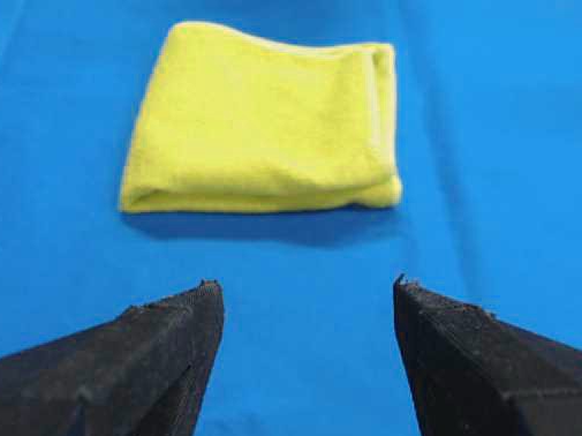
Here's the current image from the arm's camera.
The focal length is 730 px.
For my lab report, what is the width of the yellow towel @ 252,123 (mm)? A rough figure will do. Don't use digits.
One hundred forty-three millimetres.
How far is the yellow towel @ 252,123 from me, looking through this camera (mm)? A rough figure will do. Don't use digits.
Four hundred three millimetres.
